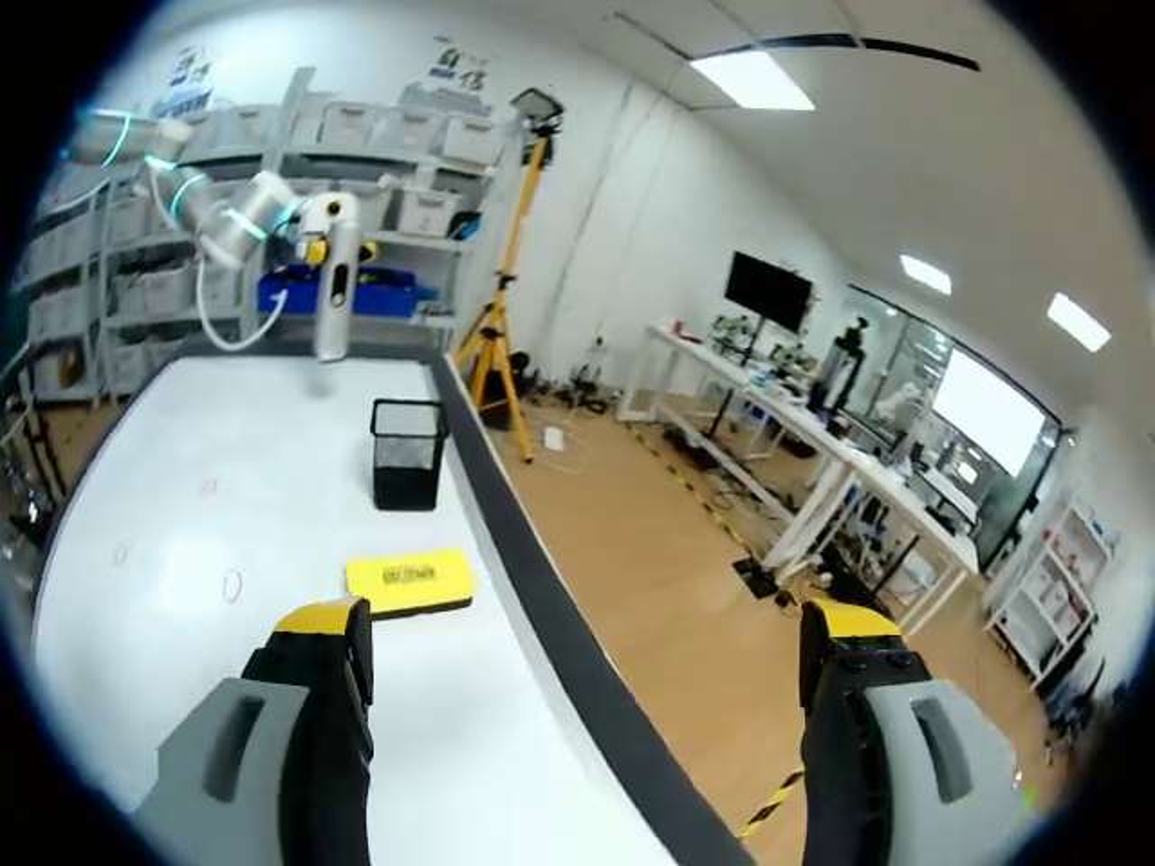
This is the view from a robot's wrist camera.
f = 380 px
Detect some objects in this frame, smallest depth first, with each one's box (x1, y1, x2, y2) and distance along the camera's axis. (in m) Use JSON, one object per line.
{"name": "yellow whiteboard eraser", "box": [345, 550, 475, 619], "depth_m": 0.286}
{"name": "black mesh pen holder", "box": [370, 399, 448, 511], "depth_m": 0.328}
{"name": "white storage bin", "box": [337, 180, 393, 233], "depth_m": 1.256}
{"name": "white storage bin", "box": [442, 114, 504, 166], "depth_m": 1.279}
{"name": "white workbench", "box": [617, 325, 978, 635], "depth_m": 1.410}
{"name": "white storage bin", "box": [397, 188, 460, 238], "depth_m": 1.413}
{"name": "yellow tripod", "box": [455, 135, 549, 464], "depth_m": 1.816}
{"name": "black monitor", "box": [725, 253, 812, 334], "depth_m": 2.056}

